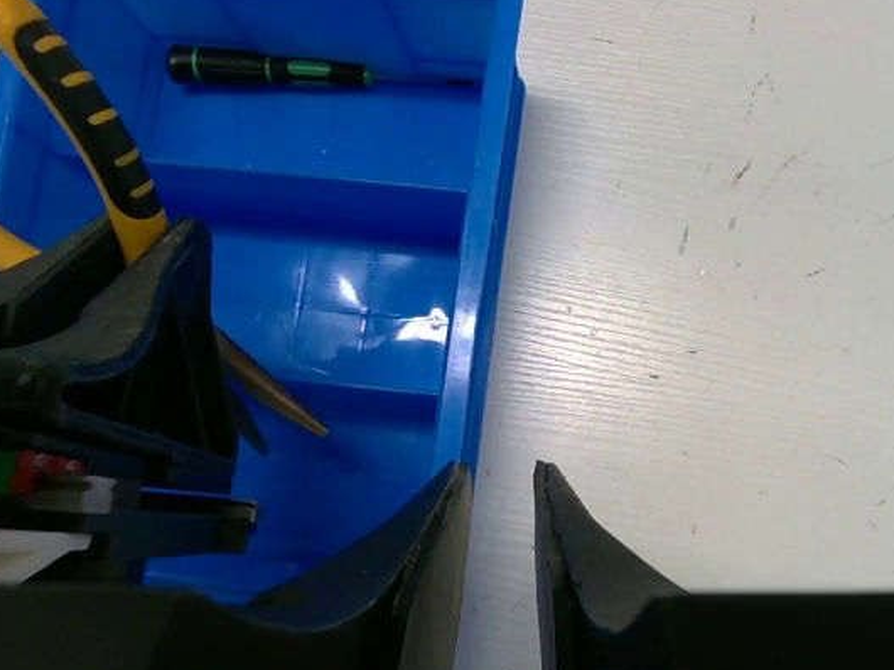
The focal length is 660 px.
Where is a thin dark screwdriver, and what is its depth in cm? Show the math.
Position in the image: (193, 64)
Edge pixels: (167, 63), (450, 86)
Apparent size = sqrt((450 - 167)^2 + (86 - 63)^2) = 284 px
True size: about 13.5 cm
Distance = focal length * true size / apparent size = 660 * 13.5 / 284 = 31.4 cm
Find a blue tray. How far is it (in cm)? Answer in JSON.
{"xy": [353, 208], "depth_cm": 29.1}
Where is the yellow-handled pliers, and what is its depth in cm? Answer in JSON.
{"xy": [19, 27], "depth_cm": 15.8}
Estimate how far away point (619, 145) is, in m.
0.327
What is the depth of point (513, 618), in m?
0.307
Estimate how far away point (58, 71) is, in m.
0.163
